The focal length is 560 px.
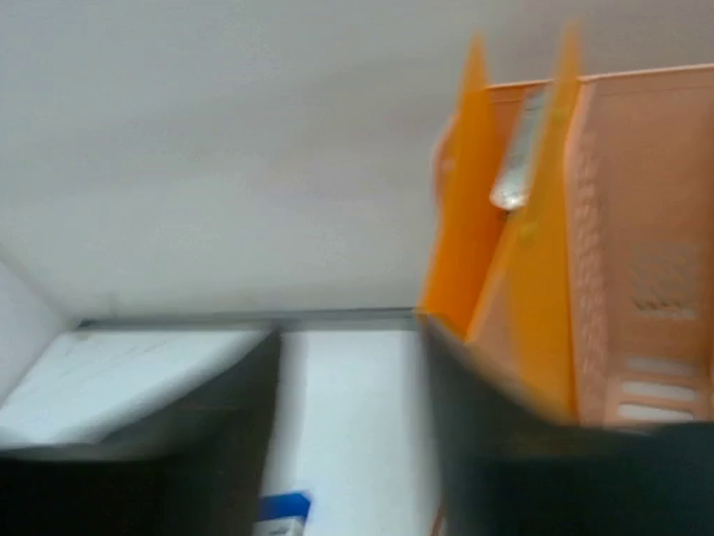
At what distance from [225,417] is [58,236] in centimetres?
74.1

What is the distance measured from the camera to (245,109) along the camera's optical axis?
0.51m

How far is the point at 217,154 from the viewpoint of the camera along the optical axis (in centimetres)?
55.4

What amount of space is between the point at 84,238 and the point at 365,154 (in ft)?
1.36

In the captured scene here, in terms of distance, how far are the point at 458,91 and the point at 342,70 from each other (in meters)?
0.10

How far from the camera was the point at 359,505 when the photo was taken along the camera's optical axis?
48.3 centimetres

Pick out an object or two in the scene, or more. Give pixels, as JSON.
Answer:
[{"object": "orange folder", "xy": [511, 236]}]

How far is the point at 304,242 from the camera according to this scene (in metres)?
0.61

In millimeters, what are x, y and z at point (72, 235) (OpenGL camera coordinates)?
(-361, 42, -715)

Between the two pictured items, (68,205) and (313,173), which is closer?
(313,173)

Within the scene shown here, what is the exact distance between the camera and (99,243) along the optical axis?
71.1 cm

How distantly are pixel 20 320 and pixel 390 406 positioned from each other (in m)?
0.58

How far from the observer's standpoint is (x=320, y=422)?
0.56m

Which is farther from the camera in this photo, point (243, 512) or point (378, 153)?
point (378, 153)

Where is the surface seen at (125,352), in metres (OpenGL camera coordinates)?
(-0.309, -0.113, -0.755)

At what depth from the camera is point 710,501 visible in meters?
0.03

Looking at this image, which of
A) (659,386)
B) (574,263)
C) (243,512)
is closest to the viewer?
(243,512)

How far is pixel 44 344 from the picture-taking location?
0.83 metres
